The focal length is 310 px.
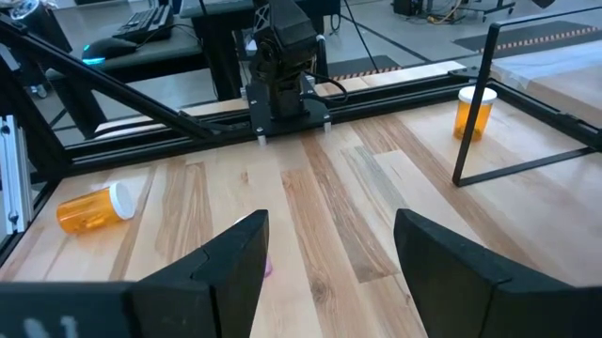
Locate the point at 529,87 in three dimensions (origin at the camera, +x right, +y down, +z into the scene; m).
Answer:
(0.181, -0.067, 0.244)

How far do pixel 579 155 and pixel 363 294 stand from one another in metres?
0.35

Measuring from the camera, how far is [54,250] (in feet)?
1.12

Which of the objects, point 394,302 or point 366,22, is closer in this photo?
point 394,302

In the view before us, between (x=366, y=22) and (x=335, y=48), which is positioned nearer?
(x=335, y=48)

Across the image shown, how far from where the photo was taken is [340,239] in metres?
0.32

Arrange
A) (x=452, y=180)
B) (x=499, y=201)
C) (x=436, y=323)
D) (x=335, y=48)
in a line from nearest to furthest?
(x=436, y=323) < (x=499, y=201) < (x=452, y=180) < (x=335, y=48)

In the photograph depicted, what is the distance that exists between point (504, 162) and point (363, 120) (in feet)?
0.70

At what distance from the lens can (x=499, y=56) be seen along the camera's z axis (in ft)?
0.89

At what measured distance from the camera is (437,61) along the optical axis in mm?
2936

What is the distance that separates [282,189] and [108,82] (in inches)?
10.65

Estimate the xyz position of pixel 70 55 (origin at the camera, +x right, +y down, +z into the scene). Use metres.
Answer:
(-0.293, -0.143, 0.375)

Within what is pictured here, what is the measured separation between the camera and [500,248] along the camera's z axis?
0.948 ft

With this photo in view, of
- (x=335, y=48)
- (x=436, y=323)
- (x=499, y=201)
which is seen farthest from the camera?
(x=335, y=48)

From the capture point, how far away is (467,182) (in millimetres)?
363

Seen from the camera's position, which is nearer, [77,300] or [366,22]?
[77,300]

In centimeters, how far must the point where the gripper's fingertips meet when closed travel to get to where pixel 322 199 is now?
25.8

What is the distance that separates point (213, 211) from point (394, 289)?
221mm

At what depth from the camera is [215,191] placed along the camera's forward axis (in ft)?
1.31

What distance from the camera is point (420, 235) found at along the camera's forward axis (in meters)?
0.09

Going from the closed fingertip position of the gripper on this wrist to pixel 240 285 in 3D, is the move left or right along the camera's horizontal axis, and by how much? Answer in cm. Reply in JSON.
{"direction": "left", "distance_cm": 2.6}

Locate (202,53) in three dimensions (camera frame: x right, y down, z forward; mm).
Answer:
(-259, -298, 768)

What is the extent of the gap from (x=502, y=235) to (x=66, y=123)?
331.7 cm

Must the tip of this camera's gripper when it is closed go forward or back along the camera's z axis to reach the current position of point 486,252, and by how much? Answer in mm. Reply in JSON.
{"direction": "back", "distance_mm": 37}

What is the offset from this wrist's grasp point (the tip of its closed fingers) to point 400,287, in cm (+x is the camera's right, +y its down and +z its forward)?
(7.3, 8.5, 15.8)

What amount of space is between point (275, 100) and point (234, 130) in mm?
78

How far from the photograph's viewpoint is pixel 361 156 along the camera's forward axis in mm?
429
